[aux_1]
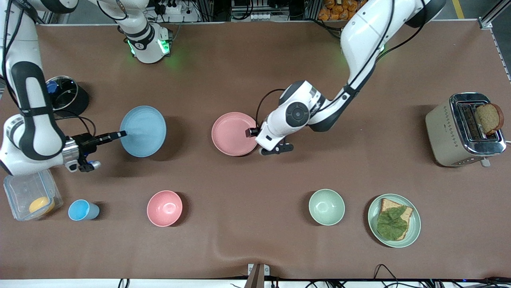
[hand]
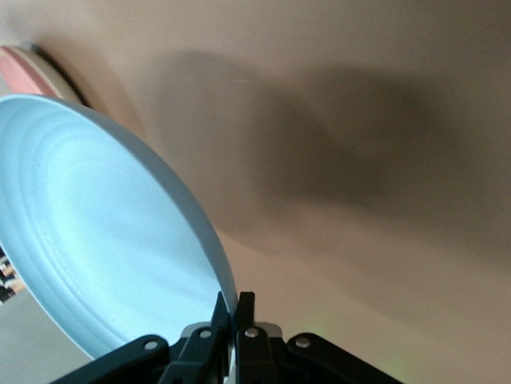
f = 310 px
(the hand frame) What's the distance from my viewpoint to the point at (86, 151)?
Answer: It's roughly 15.1 centimetres from the lens.
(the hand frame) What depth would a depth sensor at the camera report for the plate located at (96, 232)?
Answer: Looks like 18.9 centimetres.
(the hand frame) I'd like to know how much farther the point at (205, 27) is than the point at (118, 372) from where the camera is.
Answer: 11.0 centimetres, approximately.
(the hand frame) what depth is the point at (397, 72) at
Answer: Depth: 15.0 centimetres.
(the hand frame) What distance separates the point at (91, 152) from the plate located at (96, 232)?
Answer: 6.1 centimetres
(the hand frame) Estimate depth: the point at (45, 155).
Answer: Looks like 16.3 centimetres.
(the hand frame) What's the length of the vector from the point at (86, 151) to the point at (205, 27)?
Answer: About 11.6 centimetres apart.
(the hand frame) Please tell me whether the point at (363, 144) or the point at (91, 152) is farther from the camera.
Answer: The point at (363, 144).
